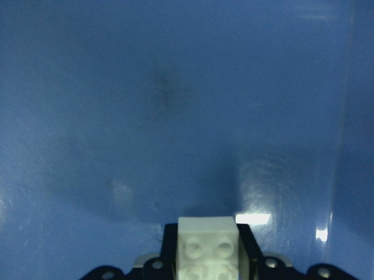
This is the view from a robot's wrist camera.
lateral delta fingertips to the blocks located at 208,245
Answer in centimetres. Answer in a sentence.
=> Laterally, the blocks located at 208,245 lies away from the gripper tips by 0.2 cm left.
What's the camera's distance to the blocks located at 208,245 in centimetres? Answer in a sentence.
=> Looking through the camera, the blocks located at 208,245 is about 14.6 cm away.
